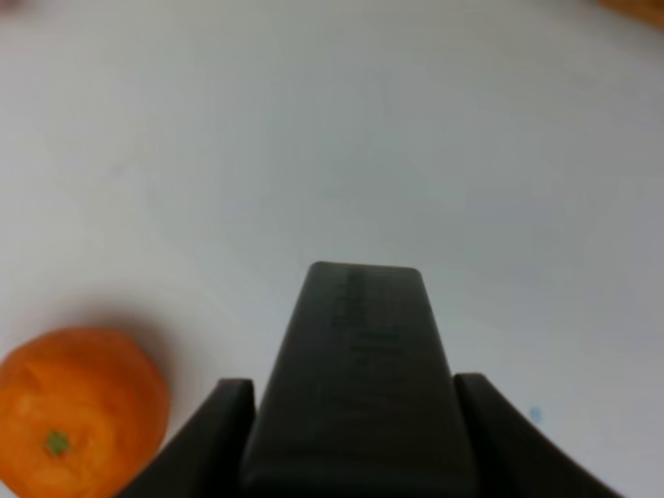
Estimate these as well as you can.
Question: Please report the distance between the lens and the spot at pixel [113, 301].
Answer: 10.8 in.

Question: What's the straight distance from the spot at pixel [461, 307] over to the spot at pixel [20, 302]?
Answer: 7.6 in.

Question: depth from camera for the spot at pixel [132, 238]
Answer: 10.6 in.

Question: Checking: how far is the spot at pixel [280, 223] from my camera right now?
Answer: 10.6 in.

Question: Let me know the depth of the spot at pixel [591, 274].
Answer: 11.1 in.

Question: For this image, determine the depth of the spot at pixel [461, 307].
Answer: 11.1 in.

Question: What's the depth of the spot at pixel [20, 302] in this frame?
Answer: 10.7 in.

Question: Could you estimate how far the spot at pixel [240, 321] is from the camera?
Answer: 10.9 in.

